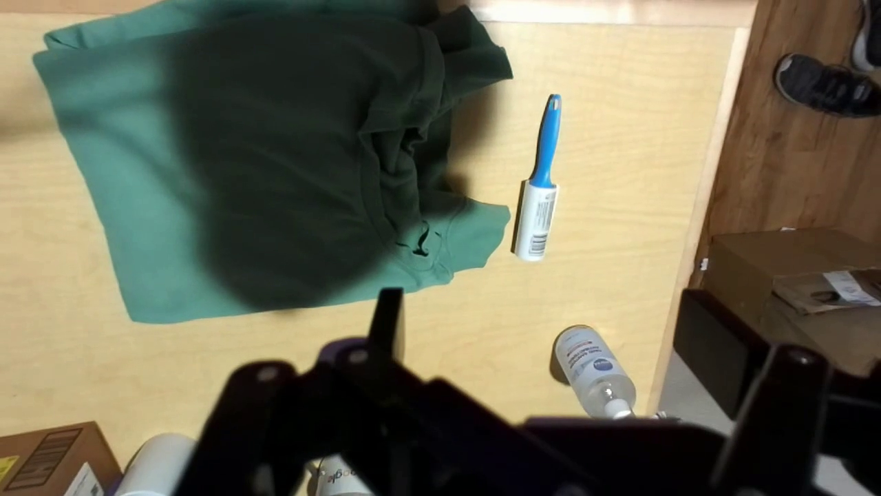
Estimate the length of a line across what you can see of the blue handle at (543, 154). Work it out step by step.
True size: about 8.7 cm
Endpoints: (540, 187), (551, 95)
Size in pixels = sqrt((551 - 540)^2 + (187 - 95)^2) = 93 px
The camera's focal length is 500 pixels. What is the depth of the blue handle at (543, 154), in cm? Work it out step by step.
Depth = focal length * true size / size in pixels = 500 * 8.7 / 93 = 46.8 cm
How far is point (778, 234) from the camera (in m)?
1.524
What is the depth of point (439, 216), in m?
0.472
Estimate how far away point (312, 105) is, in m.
0.394
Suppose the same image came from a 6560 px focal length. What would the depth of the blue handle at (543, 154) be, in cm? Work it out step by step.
Depth = focal length * true size / size in pixels = 6560 * 8.7 / 93 = 613.7 cm
